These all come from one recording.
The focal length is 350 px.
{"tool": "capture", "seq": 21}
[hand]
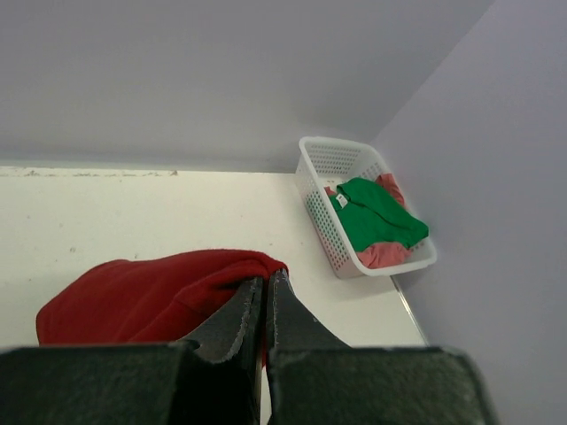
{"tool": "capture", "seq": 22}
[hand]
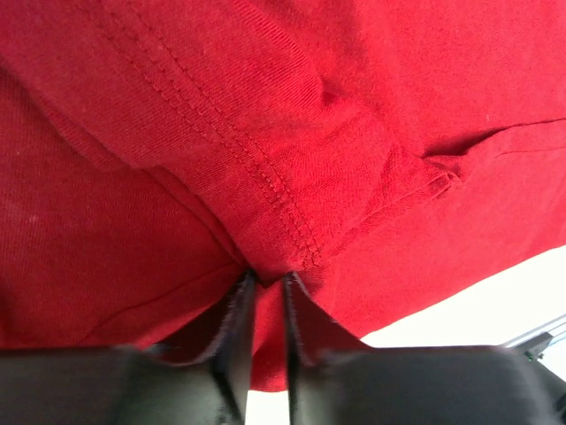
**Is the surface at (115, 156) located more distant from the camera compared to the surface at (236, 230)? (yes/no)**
No

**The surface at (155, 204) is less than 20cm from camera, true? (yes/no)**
Yes

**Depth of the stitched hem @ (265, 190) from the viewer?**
~11.6cm

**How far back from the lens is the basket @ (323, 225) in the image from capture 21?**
~73.1cm

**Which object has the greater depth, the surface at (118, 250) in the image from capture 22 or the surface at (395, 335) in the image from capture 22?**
The surface at (395, 335) in the image from capture 22

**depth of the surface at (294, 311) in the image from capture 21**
~9.5cm

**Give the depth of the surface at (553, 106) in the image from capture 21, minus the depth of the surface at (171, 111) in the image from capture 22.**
50.6cm

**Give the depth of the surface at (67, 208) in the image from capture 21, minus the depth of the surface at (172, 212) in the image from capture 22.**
43.7cm

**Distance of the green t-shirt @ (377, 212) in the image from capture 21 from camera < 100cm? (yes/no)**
Yes

